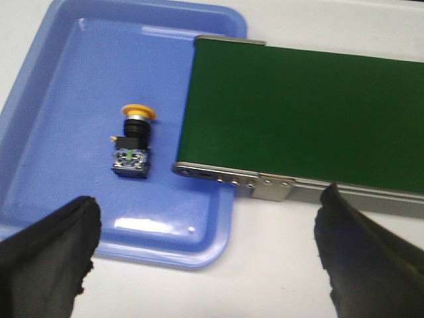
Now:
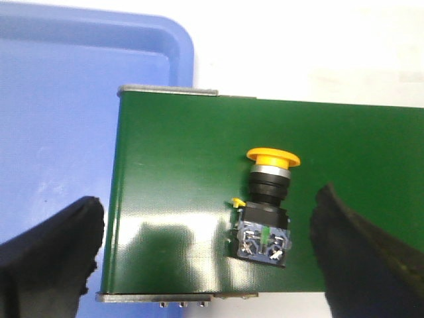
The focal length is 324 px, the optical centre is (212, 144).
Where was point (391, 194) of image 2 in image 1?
[409, 121]
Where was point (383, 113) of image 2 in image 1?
[404, 65]
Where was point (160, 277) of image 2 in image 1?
[221, 155]
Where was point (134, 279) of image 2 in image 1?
[203, 154]
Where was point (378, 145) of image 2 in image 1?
[399, 86]
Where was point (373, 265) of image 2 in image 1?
on the gripper
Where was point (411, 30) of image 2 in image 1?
out of view
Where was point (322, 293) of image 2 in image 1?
hidden
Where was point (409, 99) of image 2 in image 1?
out of view
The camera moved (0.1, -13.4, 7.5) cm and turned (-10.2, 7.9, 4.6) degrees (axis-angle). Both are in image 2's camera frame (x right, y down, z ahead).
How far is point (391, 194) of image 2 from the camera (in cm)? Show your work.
Same point in image 1: (409, 121)
Lens distortion: small
With the camera's turn undone = (409, 121) rotated by (10.2, -7.9, -4.6) degrees = (353, 52)
Shift in y = 52 − 194 = -142 px
Pixels from centre = 52 − 144 = -92 px
Depth = (focal length × move down − pixels from centre × move ahead) / shift = (324 × (-13.4) − (-92) × 7.5) / (-142) = (-4341.6 − (-690)) / (-142) = -3651.6 / (-142) = 25.7 cm
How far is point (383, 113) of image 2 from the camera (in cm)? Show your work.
Same point in image 1: (404, 65)
Lens distortion: small
With the camera's turn undone = (404, 65) rotated by (10.2, -7.9, -4.6) degrees = (349, -5)
Shift in y = -5 − 113 = -118 px
Pixels from centre = -5 − 144 = -149 px
Depth = (focal length × move down − pixels from centre × move ahead) / shift = (324 × (-13.4) − (-149) × 7.5) / (-118) = (-4341.6 − (-1117.5)) / (-118) = -3224.1 / (-118) = 27.3 cm
